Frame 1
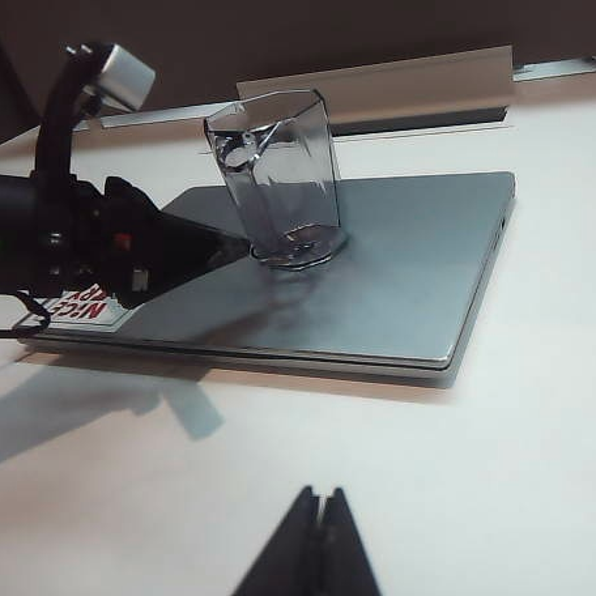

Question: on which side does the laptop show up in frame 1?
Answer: right

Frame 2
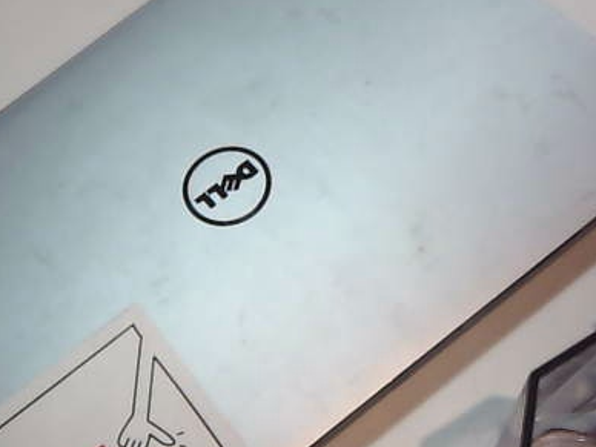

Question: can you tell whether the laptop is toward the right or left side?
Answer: left

